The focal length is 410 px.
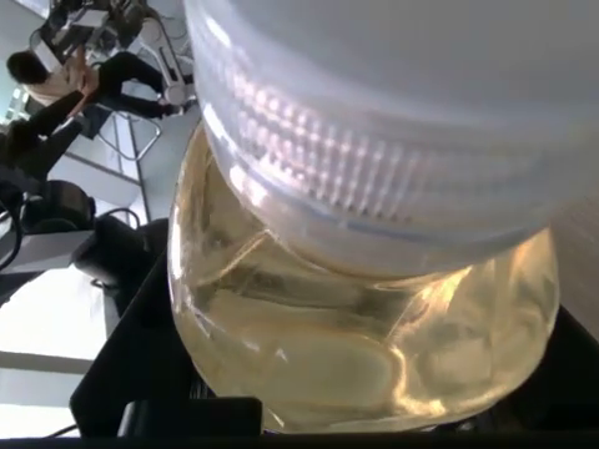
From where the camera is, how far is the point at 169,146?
2.862m

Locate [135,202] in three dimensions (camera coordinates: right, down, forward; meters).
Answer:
(-1.173, -0.158, 2.897)

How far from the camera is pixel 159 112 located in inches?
110.62

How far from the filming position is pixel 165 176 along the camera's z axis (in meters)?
2.731

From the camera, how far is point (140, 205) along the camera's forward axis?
9.235 ft

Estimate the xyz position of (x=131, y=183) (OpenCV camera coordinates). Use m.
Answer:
(-1.197, -0.292, 2.886)

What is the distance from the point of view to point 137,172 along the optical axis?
307.4cm

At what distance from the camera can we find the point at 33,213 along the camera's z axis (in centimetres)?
46.6

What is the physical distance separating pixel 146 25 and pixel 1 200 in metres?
1.540

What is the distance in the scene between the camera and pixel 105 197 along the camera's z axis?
2.849 meters

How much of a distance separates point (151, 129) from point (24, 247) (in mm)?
2897

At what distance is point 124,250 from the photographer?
528 mm

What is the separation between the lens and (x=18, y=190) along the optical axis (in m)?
0.454

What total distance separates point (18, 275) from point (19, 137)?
0.547 ft

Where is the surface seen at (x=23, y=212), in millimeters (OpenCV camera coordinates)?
(-320, -14, 463)
